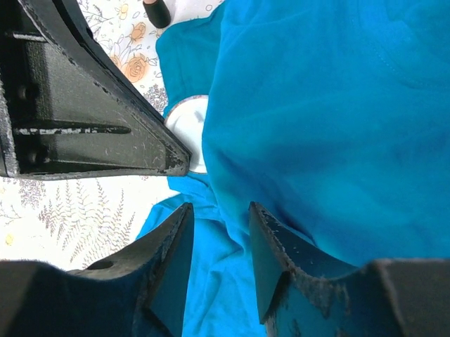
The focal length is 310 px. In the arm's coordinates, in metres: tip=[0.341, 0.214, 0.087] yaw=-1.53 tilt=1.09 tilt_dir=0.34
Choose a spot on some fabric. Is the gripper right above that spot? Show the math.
Fabric: pixel (361, 130)
Going straight down, the gripper lands at: (275, 210)
Offset right in the picture ≈ 0.060 m
Offset up in the picture ≈ 0.050 m
Picture right, in the arm's axes = (cos(yaw), sin(yaw)) = (cos(-1.53), sin(-1.53)) = (0.041, -0.999)
Picture up, in the arm's axes = (-sin(yaw), cos(yaw)) = (0.999, 0.041)
Move = offset right × picture right + offset up × picture up = 0.060 × (0.041, -0.999) + 0.050 × (0.999, 0.041) = (0.052, -0.058) m
Goal = tip + move = (0.341, 0.214) + (0.052, -0.058) = (0.393, 0.156) m
Distance to move = √(0.052² + (-0.058)²) = 0.078 m
Lined up (within 0.02 m)? 0.078 ≥ 0.02, so no
